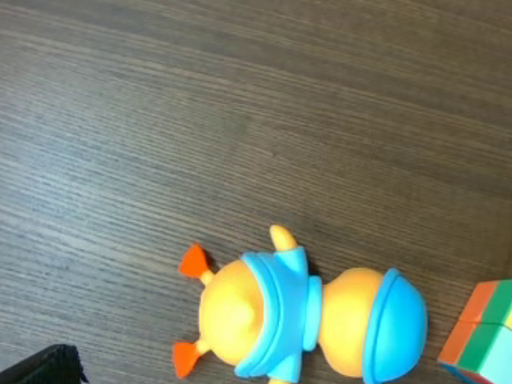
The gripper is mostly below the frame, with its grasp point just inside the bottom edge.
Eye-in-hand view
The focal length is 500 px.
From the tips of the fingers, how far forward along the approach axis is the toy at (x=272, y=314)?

approx. 95 millimeters

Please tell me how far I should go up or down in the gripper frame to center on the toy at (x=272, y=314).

66 millimeters down

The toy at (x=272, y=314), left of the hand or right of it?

left

